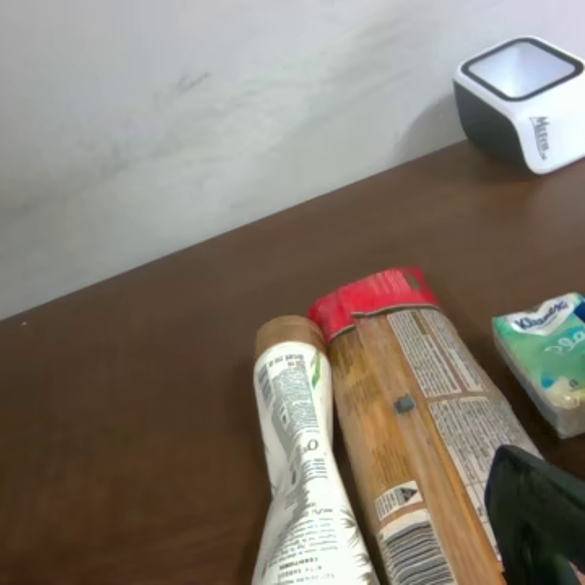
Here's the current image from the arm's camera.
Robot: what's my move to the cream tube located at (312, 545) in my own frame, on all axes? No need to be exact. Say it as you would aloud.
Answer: three centimetres to the right, then twelve centimetres down, then eight centimetres forward
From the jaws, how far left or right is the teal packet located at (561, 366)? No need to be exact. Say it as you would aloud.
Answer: sixteen centimetres to the right
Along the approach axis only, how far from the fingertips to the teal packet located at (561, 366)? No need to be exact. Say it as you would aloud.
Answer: fifteen centimetres
